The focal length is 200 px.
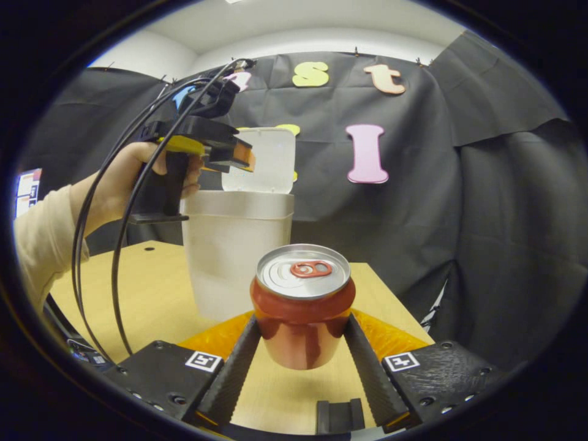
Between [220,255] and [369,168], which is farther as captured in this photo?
[369,168]

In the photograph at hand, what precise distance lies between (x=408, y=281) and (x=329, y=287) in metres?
0.827

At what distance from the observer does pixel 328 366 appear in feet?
0.760

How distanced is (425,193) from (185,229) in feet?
2.779

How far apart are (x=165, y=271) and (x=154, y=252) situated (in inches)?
10.41

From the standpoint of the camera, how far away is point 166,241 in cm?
90.6

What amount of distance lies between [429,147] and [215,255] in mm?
910

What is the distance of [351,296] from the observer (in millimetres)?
101

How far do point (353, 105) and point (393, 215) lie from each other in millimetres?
601

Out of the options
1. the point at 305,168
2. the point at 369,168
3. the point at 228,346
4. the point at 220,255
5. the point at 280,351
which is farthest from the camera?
the point at 305,168

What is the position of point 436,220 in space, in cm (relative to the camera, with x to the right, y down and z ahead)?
(60.0, -0.7, 66.7)

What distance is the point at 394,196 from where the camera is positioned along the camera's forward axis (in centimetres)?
71.6

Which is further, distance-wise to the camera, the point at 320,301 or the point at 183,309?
the point at 183,309

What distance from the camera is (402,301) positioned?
723mm

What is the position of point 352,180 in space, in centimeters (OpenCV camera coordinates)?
(23.1, -18.3, 74.2)

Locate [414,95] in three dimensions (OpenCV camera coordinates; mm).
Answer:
(575, -707, 620)

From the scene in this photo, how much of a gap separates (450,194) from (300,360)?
2.905ft

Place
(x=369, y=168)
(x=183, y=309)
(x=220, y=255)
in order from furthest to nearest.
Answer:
(x=369, y=168) → (x=183, y=309) → (x=220, y=255)

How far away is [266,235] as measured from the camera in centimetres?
31.1

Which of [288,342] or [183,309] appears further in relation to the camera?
[183,309]

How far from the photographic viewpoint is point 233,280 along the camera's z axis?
1.074ft

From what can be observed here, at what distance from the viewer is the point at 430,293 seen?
69.1cm

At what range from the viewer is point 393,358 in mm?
56
